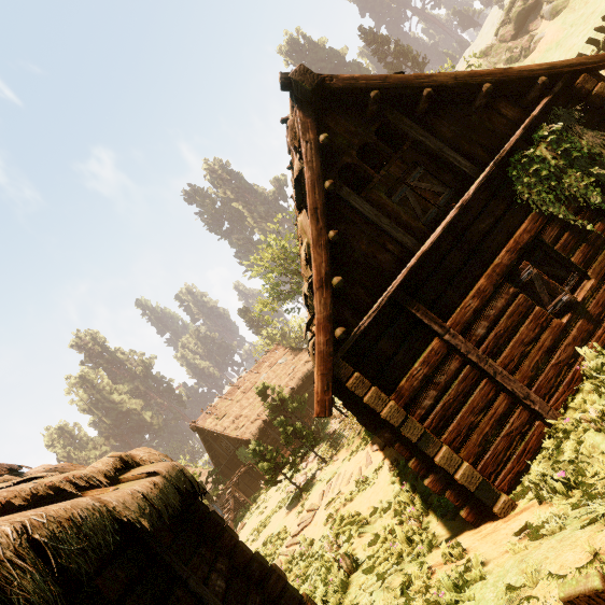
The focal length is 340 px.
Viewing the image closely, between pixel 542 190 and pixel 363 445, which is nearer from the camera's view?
pixel 542 190

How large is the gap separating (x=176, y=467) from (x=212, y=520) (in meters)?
1.46

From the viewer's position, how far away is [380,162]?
31.3 feet

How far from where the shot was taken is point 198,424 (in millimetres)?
29310

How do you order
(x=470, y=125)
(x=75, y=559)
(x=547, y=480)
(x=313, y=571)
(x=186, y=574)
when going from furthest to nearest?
1. (x=313, y=571)
2. (x=470, y=125)
3. (x=547, y=480)
4. (x=186, y=574)
5. (x=75, y=559)

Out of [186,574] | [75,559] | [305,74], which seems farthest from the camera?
[305,74]

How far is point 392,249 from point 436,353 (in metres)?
2.20

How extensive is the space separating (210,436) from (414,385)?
92.4 ft

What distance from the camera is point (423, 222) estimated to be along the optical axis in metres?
6.91

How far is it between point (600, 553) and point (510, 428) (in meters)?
3.39

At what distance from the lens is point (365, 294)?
6.66 meters

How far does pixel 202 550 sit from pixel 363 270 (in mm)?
5585

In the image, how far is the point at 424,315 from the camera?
609cm

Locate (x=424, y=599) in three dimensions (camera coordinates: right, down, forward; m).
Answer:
(1.49, 3.59, 4.10)

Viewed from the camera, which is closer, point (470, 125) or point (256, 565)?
point (256, 565)

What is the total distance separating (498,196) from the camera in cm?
659

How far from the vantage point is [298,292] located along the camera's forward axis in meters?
37.6

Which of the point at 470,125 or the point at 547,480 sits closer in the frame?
the point at 547,480

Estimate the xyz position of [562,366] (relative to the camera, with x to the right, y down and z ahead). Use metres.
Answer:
(4.63, 1.14, 5.92)

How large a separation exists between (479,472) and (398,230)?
4525 millimetres

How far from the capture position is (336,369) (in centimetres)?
589

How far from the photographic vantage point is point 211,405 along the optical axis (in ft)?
102

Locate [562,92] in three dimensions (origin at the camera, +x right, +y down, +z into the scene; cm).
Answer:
(546, -441, 699)
